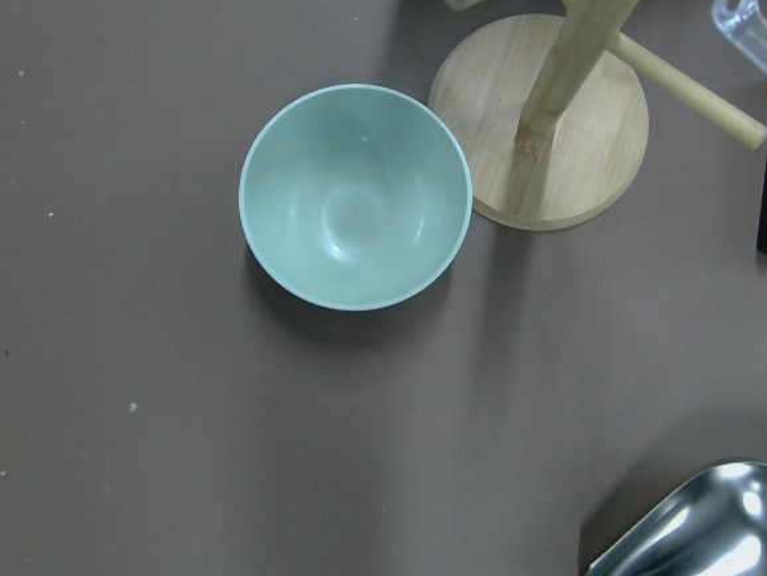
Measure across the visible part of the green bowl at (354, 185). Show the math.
Actual size ≈ 13.4 cm
Edge pixels: (239, 197), (471, 197)
Apparent size = 471 − 239 = 232 px
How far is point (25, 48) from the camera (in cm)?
42.2
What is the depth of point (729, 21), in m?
0.196
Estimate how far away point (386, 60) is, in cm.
43.0
